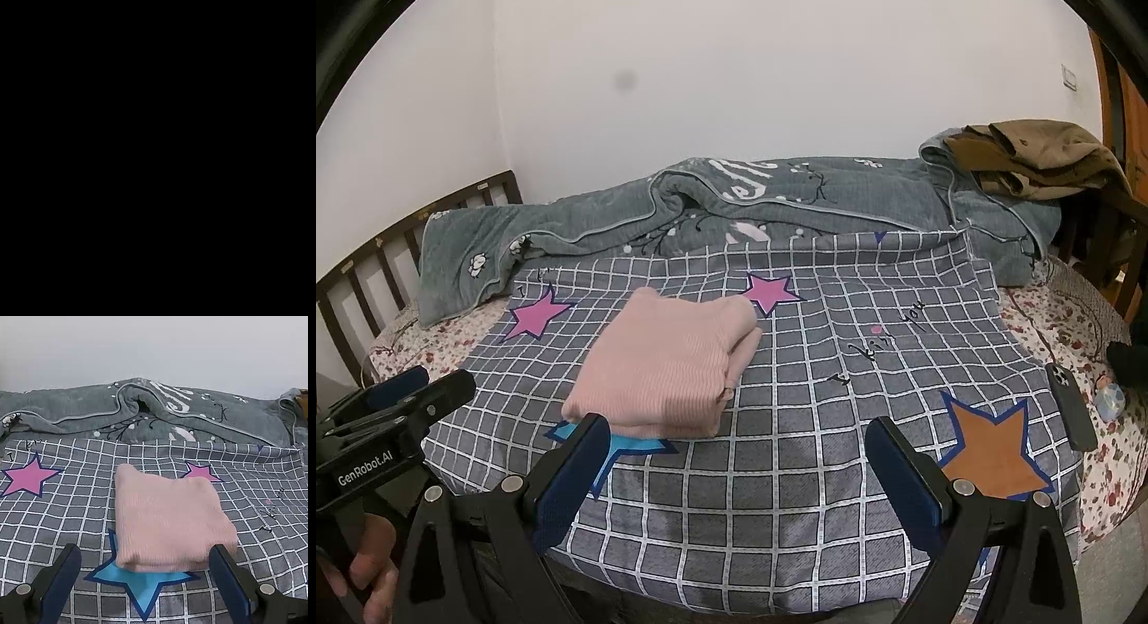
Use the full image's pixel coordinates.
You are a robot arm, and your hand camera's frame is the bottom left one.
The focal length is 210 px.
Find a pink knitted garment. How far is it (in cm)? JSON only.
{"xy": [165, 519], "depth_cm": 32.2}
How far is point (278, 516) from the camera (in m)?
0.429
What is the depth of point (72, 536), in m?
0.352
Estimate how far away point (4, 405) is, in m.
0.588
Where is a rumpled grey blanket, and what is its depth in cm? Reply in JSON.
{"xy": [113, 415], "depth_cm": 62.3}
